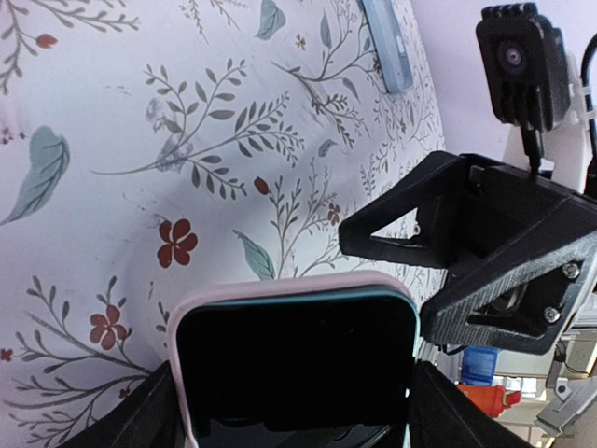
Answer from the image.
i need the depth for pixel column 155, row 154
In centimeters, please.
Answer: 9 cm.
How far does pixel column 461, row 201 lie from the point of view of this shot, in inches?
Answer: 6 in.
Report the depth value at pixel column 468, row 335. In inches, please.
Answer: 4 in.
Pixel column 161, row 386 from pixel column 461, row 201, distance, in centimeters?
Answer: 17 cm.
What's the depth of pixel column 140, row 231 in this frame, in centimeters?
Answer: 9 cm.
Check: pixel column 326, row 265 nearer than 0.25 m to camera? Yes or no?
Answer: Yes.
